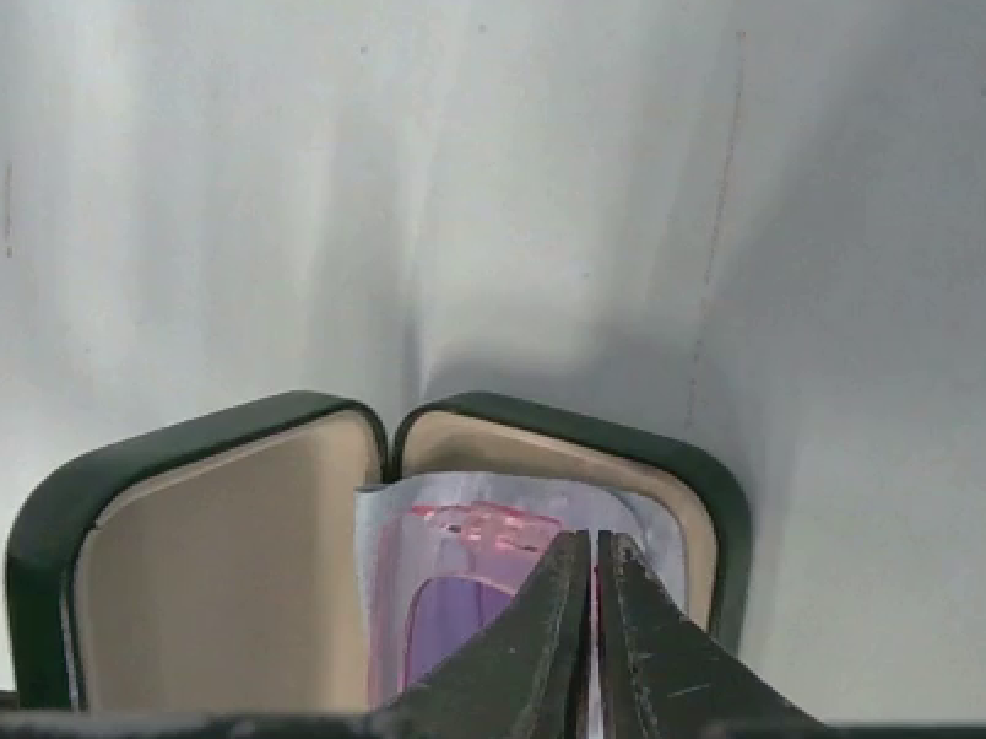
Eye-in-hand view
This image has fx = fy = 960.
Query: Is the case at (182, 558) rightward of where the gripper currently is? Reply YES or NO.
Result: NO
